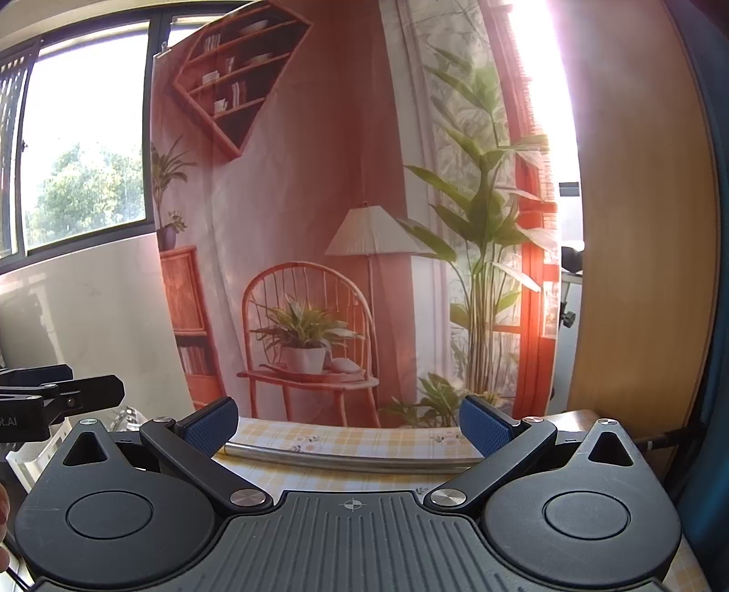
In this image, the depth of the surface at x=281, y=550 is roughly 45 mm.
The Euclidean distance from the surface at x=309, y=116 to the surface at x=462, y=466 measures 944 mm.
Along the optical axis, the surface at x=110, y=341 is offset behind the surface at x=309, y=116 by 456 mm.
Between the surface at x=117, y=552 and the surface at x=462, y=466, the one that lies farther from the camera is the surface at x=462, y=466.
When the surface at x=478, y=42 and the surface at x=585, y=100 are compared by distance to the camera, the closer is the surface at x=585, y=100.
